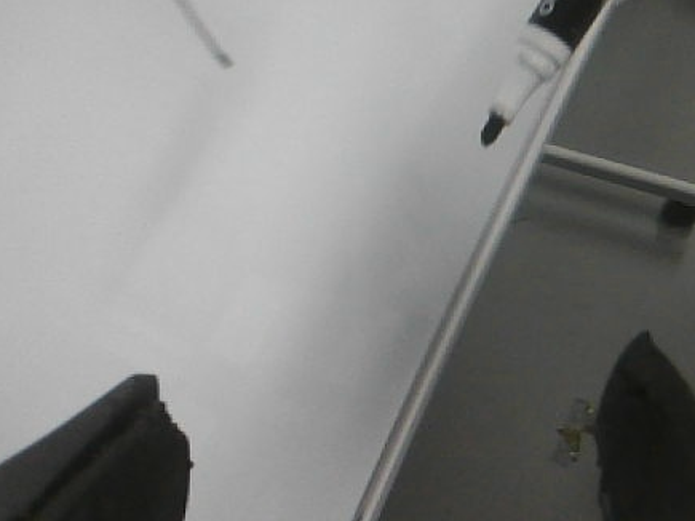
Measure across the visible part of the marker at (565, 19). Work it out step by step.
Actual size ~ 1.4 cm
Edges: (540, 3), (584, 32)
Apparent size = sqrt((584 - 540)**2 + (32 - 3)**2) = 53 px
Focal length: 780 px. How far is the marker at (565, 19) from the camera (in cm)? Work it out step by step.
Depth = focal length * actual size / apparent size = 780 * 1.4 / 53 = 20.6 cm
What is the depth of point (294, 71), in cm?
39.8
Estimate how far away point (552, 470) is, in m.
1.09
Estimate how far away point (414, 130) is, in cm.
45.7
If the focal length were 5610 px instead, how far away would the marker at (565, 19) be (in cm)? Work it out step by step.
Depth = focal length * actual size / apparent size = 5610 * 1.4 / 53 = 148.2 cm
